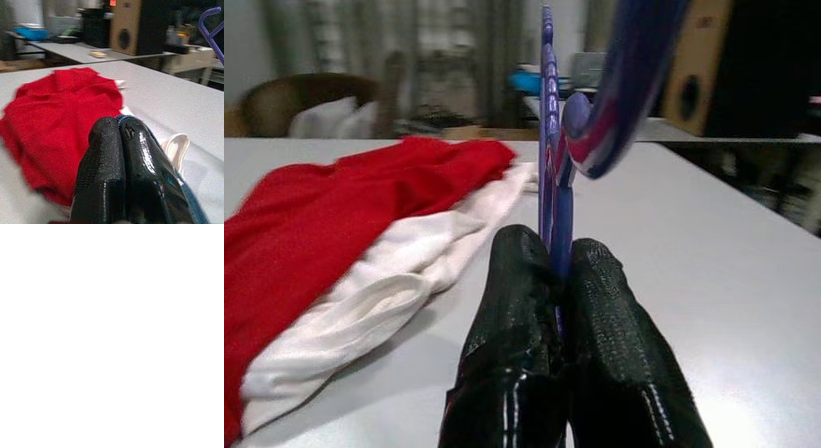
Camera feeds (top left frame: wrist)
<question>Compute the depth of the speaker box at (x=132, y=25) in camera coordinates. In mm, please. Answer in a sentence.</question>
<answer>The distance between the lens and the speaker box at (x=132, y=25) is 985 millimetres.</answer>
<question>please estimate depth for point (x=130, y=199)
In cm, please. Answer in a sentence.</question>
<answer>Point (x=130, y=199) appears at a camera distance of 6.1 centimetres.</answer>
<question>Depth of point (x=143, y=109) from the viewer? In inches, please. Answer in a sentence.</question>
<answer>Looking through the camera, point (x=143, y=109) is about 18.0 inches away.</answer>
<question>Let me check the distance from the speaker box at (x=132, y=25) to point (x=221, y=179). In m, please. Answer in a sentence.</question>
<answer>The estimated distance from point (x=221, y=179) to the speaker box at (x=132, y=25) is 0.895 metres.</answer>
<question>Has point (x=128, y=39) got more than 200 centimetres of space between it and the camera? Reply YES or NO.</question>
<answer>NO</answer>
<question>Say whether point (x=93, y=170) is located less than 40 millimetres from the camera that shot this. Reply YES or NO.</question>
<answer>NO</answer>
